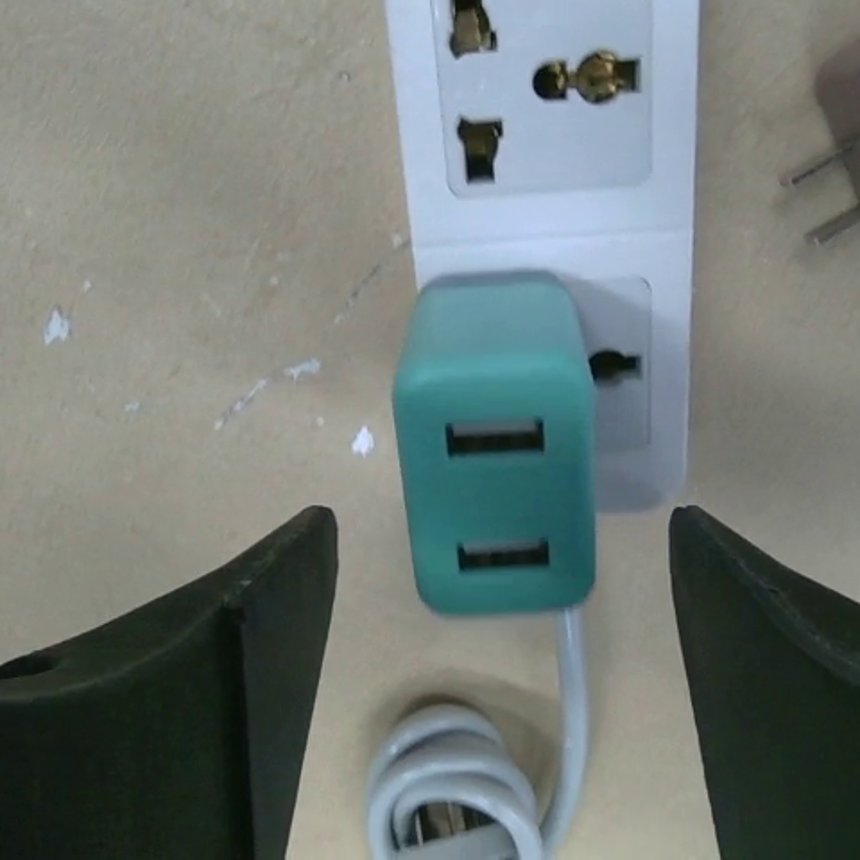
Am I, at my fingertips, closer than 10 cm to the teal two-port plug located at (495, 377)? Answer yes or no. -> yes
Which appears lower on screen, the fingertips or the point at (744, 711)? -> the point at (744, 711)
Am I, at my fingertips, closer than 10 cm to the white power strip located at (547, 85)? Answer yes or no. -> yes
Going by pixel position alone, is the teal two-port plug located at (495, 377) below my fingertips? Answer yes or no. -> no
